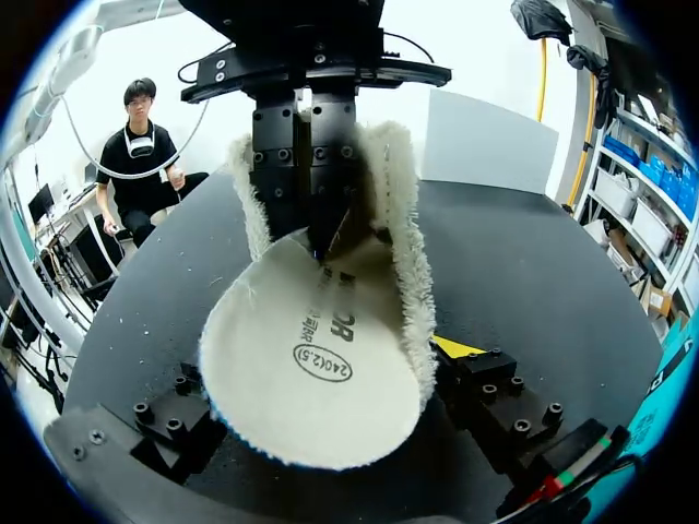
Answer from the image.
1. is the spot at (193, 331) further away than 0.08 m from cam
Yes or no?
yes
